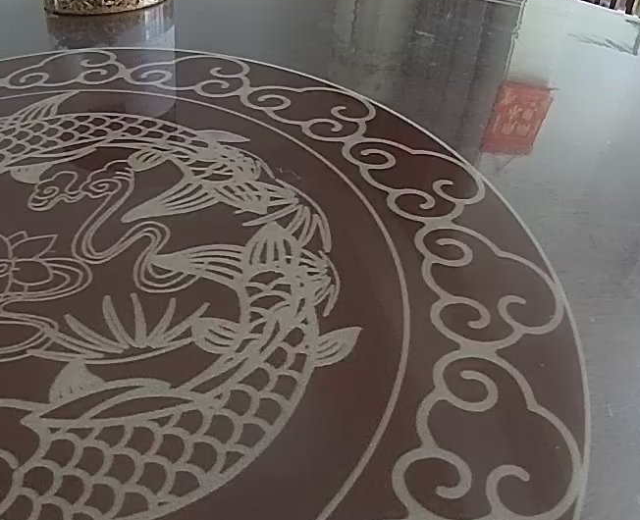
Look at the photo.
### camera to the spot at pixel (x=563, y=120) longer than camera to the round table at (x=639, y=210)?
Yes

### Give me the depth of the spot at pixel (x=32, y=274). (Unit: centimeters) No need to be exact.
I'd say 16 cm.

### I need to know which of the spot at pixel (x=11, y=275) and the spot at pixel (x=150, y=171) is farther from the camera.
I think the spot at pixel (x=150, y=171).

### What's the depth of the spot at pixel (x=355, y=377) in this frame? (Unit: centimeters) No need to be exact.
I'd say 15 cm.

### Between the spot at pixel (x=628, y=175) and the spot at pixel (x=201, y=309), which is at greater depth?
Looks like the spot at pixel (x=628, y=175).

